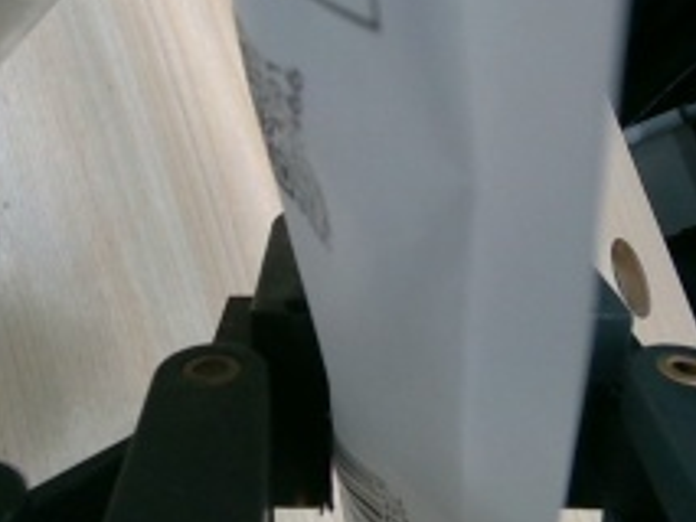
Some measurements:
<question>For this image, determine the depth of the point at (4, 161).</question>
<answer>16.6 cm</answer>
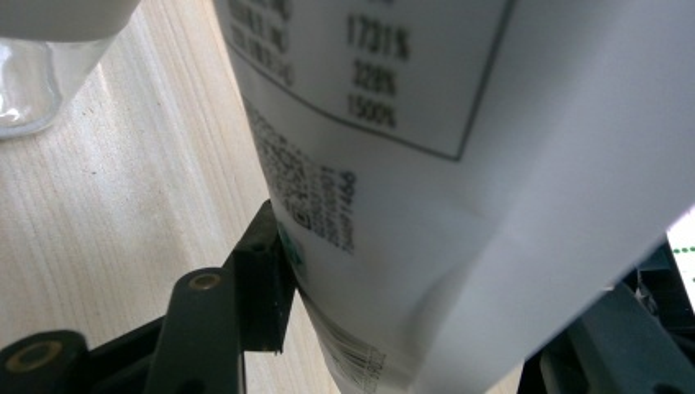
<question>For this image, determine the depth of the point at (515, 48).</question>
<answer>3.2 cm</answer>
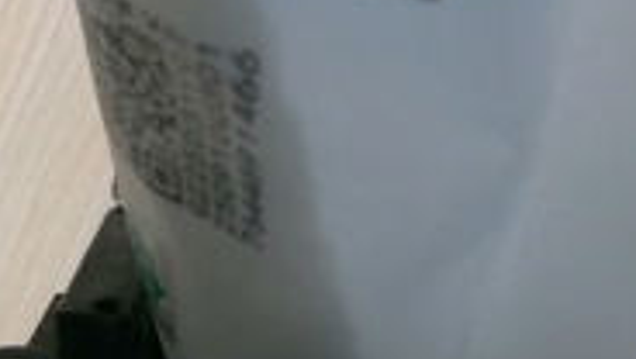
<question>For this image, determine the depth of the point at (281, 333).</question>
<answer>6.9 cm</answer>
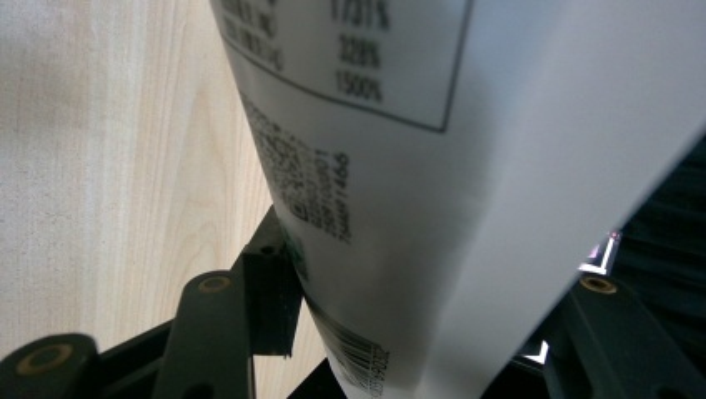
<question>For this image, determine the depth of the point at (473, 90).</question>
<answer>3.9 cm</answer>
